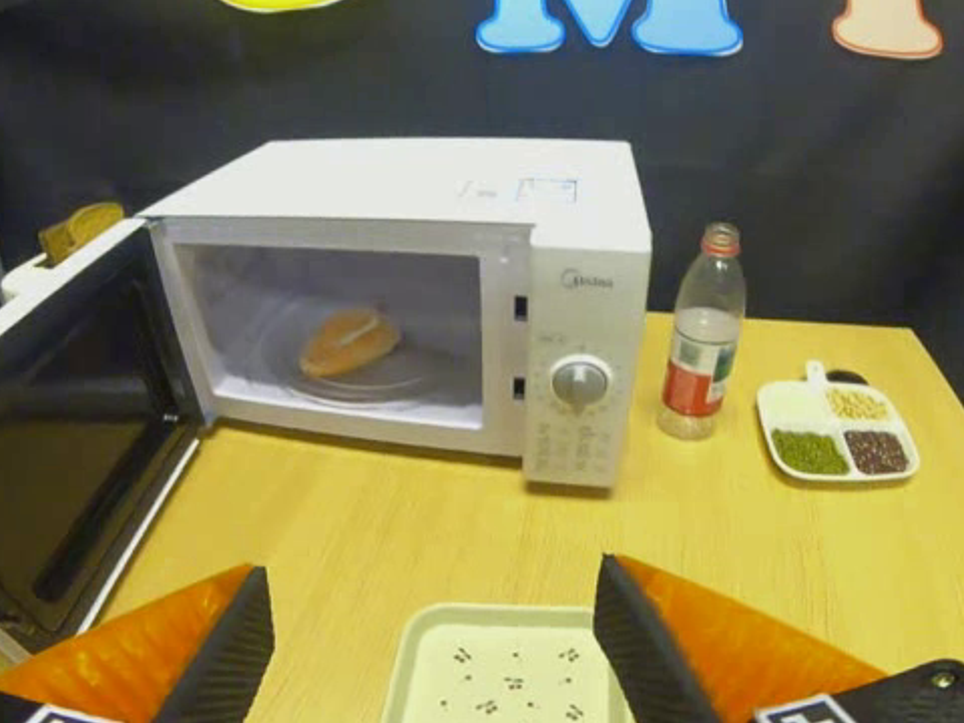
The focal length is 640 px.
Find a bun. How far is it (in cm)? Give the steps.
Pixel: (354, 340)
Endpoints: (299, 365), (391, 319)
Apparent size = √((391 - 299)² + (365 - 319)²) = 103 px
Real size ≈ 10.2 cm
Distance = focal length × real size / apparent size = 640 × 10.2 / 103 = 63.4 cm
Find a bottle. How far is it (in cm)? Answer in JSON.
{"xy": [711, 286], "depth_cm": 49.3}
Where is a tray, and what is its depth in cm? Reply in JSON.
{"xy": [792, 400], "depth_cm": 56.4}
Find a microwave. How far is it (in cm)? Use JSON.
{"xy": [470, 239], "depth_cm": 45.0}
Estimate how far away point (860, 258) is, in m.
0.73
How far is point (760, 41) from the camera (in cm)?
66.9
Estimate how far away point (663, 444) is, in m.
0.56
